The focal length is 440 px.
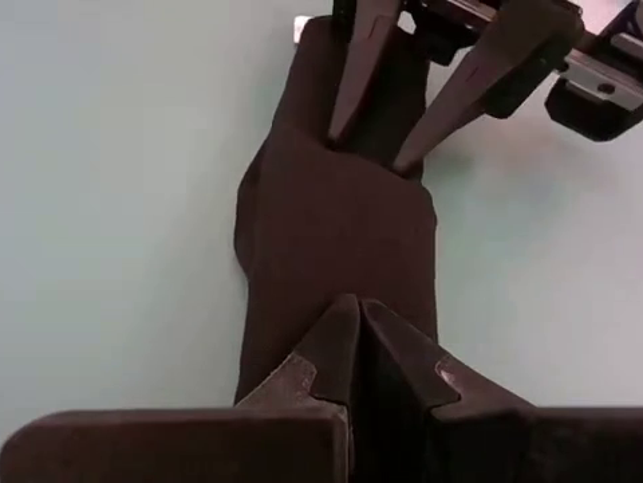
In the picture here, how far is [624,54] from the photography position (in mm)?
176

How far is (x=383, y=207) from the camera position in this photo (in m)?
0.141

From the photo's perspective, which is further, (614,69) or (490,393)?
(614,69)

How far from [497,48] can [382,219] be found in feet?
0.248

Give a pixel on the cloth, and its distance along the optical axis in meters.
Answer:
[342,242], 0.129 meters

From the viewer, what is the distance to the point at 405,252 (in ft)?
0.438

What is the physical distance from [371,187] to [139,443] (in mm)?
119

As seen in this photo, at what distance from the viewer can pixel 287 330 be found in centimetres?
11.2

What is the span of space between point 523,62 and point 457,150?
0.058 m

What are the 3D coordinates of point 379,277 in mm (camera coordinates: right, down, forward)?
(17, 10, 127)

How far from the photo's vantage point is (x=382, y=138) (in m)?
0.159

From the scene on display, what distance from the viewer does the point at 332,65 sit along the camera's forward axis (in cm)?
17.1

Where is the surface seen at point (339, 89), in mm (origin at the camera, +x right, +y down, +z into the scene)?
(6, -54, 156)

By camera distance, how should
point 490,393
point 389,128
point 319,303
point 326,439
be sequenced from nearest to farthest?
point 326,439
point 490,393
point 319,303
point 389,128

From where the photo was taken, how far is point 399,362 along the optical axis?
72 millimetres

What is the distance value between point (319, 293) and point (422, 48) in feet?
0.387

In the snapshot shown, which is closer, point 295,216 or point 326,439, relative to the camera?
point 326,439

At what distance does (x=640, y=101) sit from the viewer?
179 millimetres
